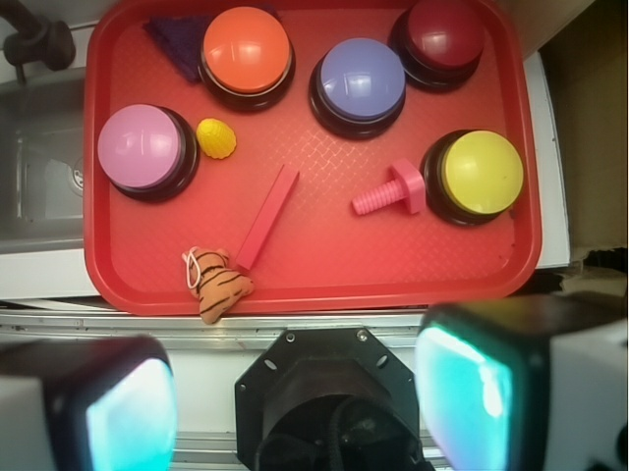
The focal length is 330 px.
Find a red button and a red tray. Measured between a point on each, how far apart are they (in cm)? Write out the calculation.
Red button: at (444, 33), depth ≈ 27.2 cm
Red tray: at (324, 287), depth ≈ 29.0 cm
Difference in the image plane ≈ 24.8 cm
Depth difference = 29.0 - 27.2 = 1.8 cm
Total distance = sqrt(difference in the image plane^2 + depth difference^2) = sqrt(24.8^2 + 1.8^2) = 24.9 cm
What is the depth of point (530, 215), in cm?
29.4
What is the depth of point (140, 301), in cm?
27.4
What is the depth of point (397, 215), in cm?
29.6
